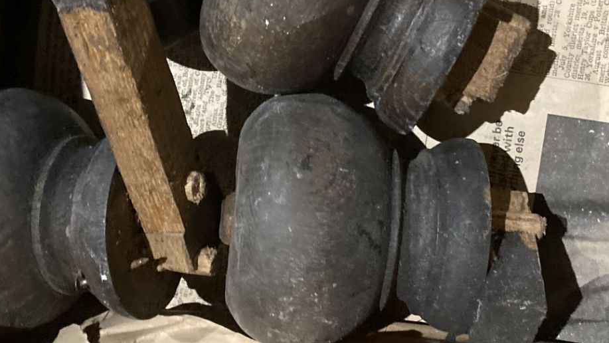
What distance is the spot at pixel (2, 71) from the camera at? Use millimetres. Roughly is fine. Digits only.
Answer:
412
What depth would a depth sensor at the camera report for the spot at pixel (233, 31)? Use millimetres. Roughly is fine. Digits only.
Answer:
303
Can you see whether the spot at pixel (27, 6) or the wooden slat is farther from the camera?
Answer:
spot at pixel (27, 6)
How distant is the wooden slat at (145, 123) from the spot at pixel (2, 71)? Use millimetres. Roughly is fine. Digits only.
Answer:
135
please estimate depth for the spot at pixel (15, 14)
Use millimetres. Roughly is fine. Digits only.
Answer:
416
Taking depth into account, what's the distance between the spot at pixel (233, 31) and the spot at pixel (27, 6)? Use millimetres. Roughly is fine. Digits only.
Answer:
143
